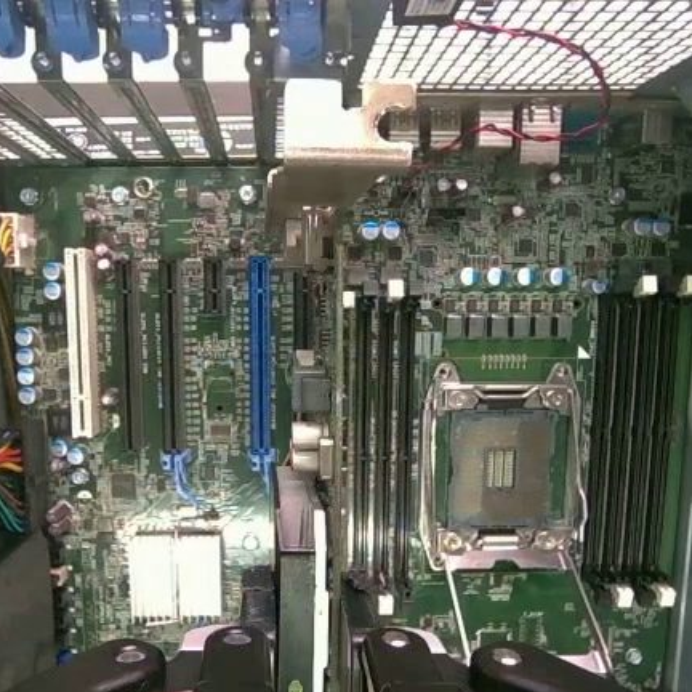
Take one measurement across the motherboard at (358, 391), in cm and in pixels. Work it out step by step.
Physical size ≈ 31.8 cm
Endpoints: (18, 376), (684, 407)
Size in the image = √((684 − 18)² + (407 − 376)²) = 667 px
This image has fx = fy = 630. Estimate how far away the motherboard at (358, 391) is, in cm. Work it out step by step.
Distance from the camera = focal length × physical size ÷ size in the image = 630 × 31.8 ÷ 667 = 30.0 cm
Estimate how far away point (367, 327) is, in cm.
29.4
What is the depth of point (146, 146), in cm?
26.1
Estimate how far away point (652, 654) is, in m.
0.319
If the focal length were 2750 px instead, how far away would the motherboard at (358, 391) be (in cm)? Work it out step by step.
Distance from the camera = focal length × physical size ÷ size in the image = 2750 × 31.8 ÷ 667 = 131.1 cm
